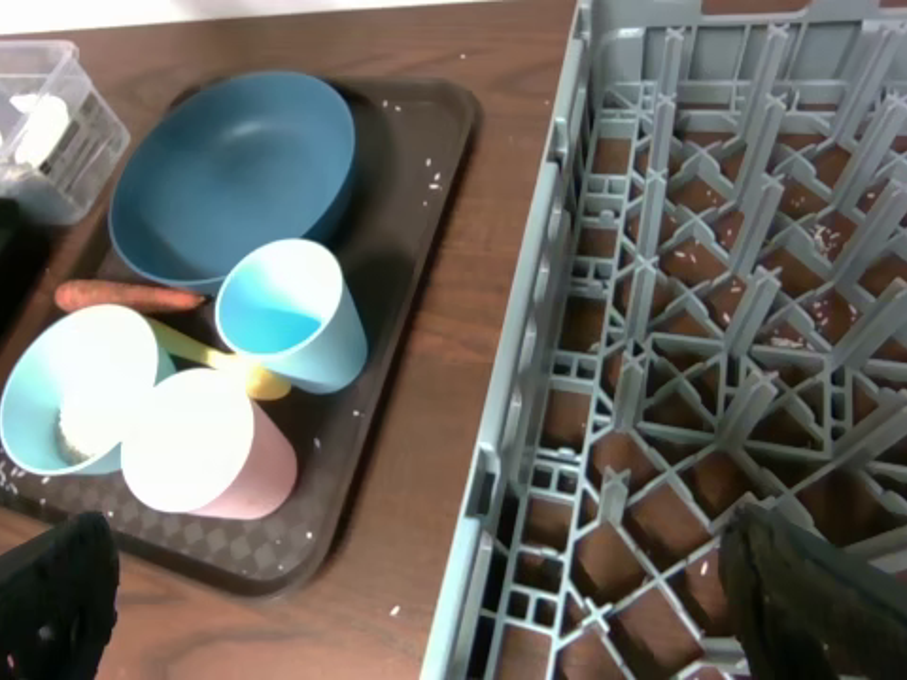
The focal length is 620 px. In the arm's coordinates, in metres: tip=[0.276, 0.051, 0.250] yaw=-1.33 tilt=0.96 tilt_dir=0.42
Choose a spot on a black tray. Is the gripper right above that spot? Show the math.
Black tray: at (257, 556)
Going straight down, the gripper lands at: (535, 640)
Error right in the picture ≈ -0.160 m
Error up in the picture ≈ 0.048 m
Picture right, in the arm's axes = (cos(yaw), sin(yaw)) = (cos(-1.33), sin(-1.33)) = (0.238, -0.971)
Picture up, in the arm's axes = (-sin(yaw), cos(yaw)) = (0.971, 0.238)
Move = error right * picture right + error up * picture up = -0.160 * (0.238, -0.971) + 0.048 * (0.971, 0.238) = (0.009, 0.167) m
New position = tip + move = (0.276, 0.051) + (0.009, 0.167) = (0.285, 0.218) m
Distance to move = sqrt(0.009^2 + 0.167^2) = 0.167 m
Lined up (within 0.02 m)? 0.167 >= 0.02, so no
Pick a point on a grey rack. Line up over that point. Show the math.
Grey rack: at (762, 312)
Going straight down, the gripper lands at: (535, 640)
Error right in the picture ≈ 0.127 m
Error up in the picture ≈ 0.139 m
Picture right, in the arm's axes = (cos(yaw), sin(yaw)) = (cos(-1.33), sin(-1.33)) = (0.238, -0.971)
Picture up, in the arm's axes = (-sin(yaw), cos(yaw)) = (0.971, 0.238)
Move = error right * picture right + error up * picture up = 0.127 * (0.238, -0.971) + 0.139 * (0.971, 0.238) = (0.165, -0.090) m
New position = tip + move = (0.276, 0.051) + (0.165, -0.090) = (0.441, -0.039) m
Distance to move = sqrt(0.165^2 + (-0.090)^2) = 0.188 m
Lined up before moving (within 0.02 m)? 0.188 >= 0.02, so no
